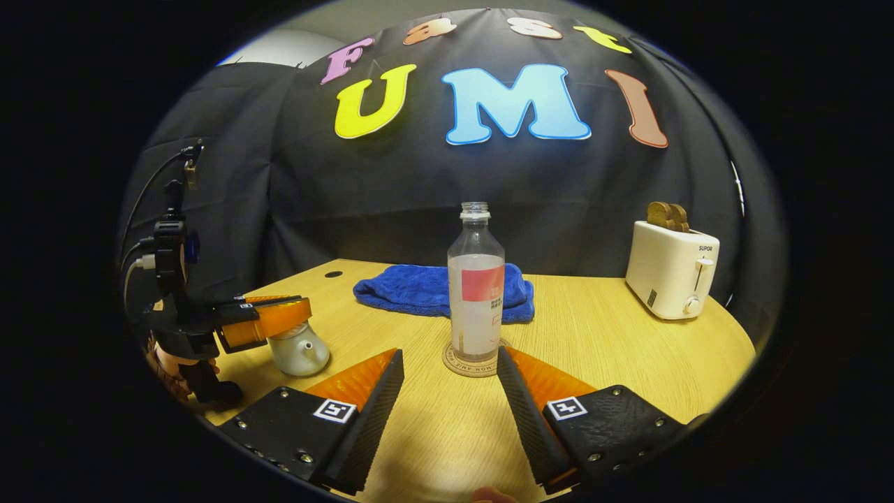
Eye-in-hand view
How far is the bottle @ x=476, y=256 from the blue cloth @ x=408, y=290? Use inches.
8.9 inches
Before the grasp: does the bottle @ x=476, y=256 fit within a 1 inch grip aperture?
no
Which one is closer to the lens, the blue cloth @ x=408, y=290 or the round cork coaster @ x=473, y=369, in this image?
the round cork coaster
